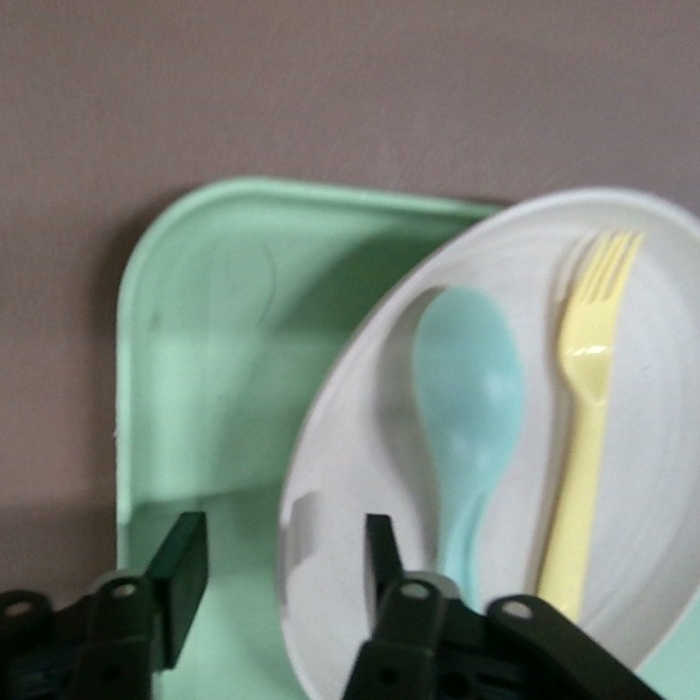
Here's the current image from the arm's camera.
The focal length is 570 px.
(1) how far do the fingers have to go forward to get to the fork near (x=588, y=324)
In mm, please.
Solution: 31 mm.
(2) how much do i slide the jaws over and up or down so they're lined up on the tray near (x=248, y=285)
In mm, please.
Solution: Left by 9 mm, up by 82 mm.
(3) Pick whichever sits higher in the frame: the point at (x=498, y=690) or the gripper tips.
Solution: The gripper tips.
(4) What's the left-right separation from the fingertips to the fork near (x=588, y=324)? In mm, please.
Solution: Right by 101 mm.
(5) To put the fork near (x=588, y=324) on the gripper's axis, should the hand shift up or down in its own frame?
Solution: Up.
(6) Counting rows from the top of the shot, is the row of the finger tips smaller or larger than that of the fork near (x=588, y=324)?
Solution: Larger.
